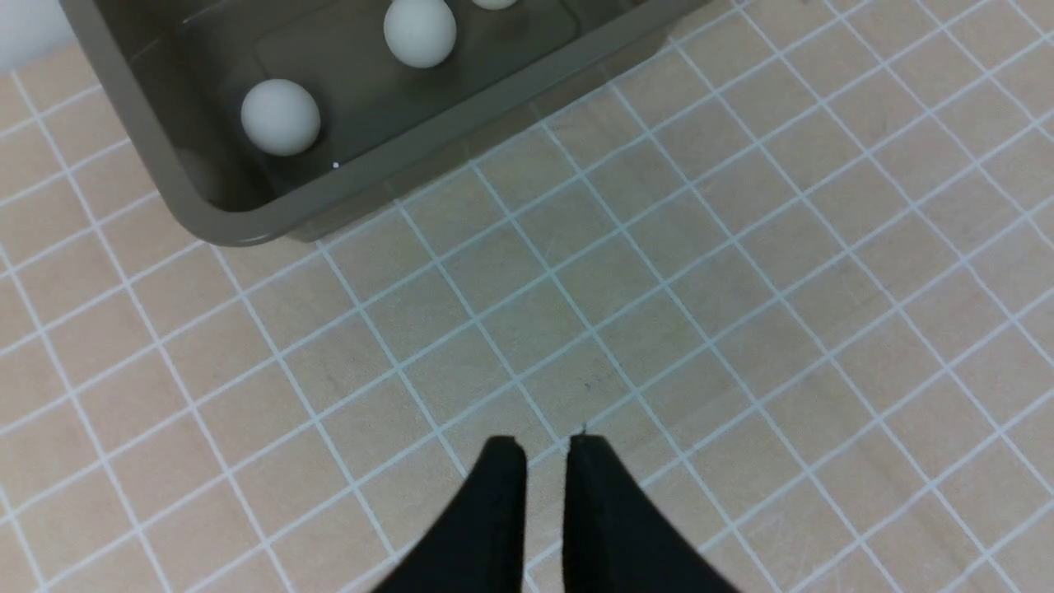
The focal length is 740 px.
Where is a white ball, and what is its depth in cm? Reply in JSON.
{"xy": [280, 109], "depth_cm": 38.9}
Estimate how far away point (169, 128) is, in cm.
33.1
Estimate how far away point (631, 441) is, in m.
0.376
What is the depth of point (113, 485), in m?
0.364
